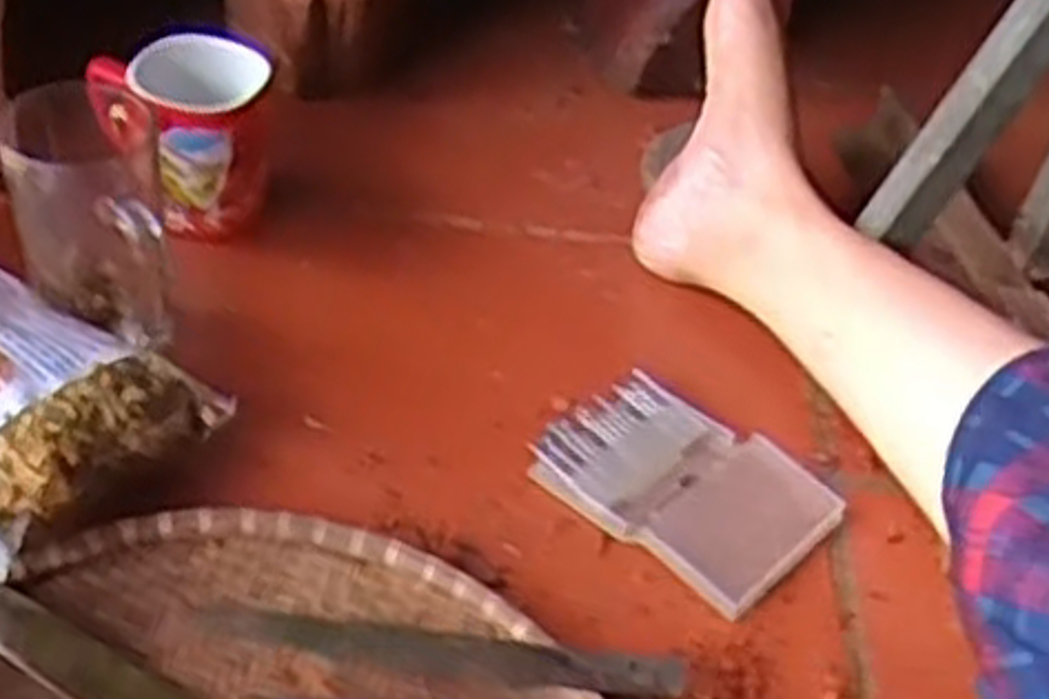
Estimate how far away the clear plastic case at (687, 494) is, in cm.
71.1
